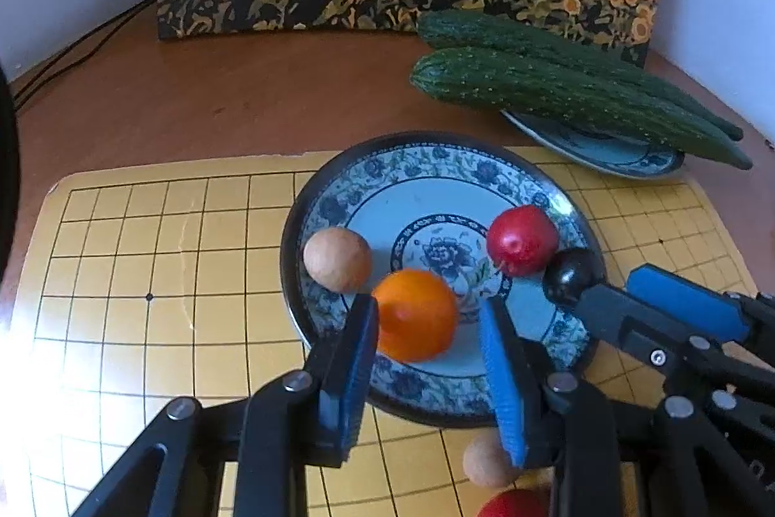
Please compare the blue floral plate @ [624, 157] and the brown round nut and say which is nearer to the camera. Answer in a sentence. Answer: The brown round nut is nearer.
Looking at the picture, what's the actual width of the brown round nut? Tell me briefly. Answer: Around 2.7 cm across.
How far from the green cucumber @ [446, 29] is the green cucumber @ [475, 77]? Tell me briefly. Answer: 5.8 cm or so.
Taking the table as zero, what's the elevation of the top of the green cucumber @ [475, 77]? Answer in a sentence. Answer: Its top is 5.7 cm up.
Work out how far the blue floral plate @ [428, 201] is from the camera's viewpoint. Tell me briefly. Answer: 19.6 cm from the camera.
